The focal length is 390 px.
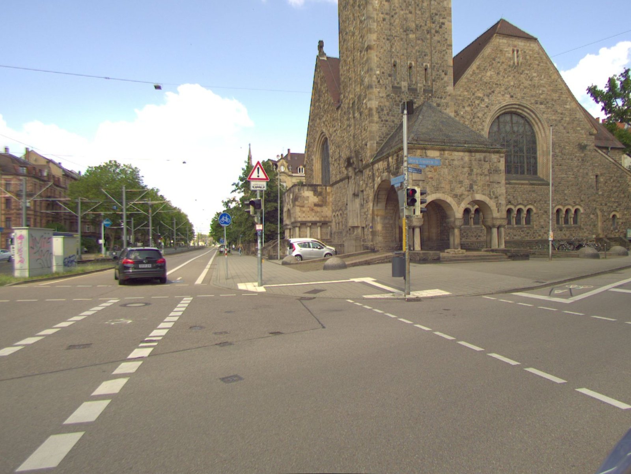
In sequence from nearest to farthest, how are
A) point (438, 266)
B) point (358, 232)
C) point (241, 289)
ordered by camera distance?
point (241, 289)
point (438, 266)
point (358, 232)

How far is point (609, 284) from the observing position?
12225 mm

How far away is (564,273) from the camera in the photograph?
15.4 m

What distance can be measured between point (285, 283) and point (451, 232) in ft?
43.2

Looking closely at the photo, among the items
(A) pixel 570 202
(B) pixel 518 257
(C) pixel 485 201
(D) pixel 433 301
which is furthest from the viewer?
(A) pixel 570 202

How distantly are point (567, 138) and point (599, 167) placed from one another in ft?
17.7

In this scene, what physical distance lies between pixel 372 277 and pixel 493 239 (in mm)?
12476

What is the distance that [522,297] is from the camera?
10583 mm

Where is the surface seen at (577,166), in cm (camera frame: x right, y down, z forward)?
(2364, -612, 3438)

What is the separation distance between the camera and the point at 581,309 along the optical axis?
27.6ft

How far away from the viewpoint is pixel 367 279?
15589 millimetres

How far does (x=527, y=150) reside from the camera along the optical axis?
33998 millimetres

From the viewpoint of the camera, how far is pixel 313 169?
44912 millimetres

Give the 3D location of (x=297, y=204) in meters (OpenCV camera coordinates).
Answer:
(-1.62, -2.99, 37.14)

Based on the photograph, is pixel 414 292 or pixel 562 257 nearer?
pixel 414 292

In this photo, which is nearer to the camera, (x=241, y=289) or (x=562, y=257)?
(x=241, y=289)

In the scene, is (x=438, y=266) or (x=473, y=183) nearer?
(x=438, y=266)

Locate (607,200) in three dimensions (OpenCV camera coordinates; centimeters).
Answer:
(2798, -339, 3650)

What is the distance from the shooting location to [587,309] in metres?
8.38

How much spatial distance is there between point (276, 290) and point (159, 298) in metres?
3.67

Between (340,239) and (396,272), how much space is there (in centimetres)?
2343

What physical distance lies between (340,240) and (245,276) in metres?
17.6

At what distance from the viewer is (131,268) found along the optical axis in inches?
596
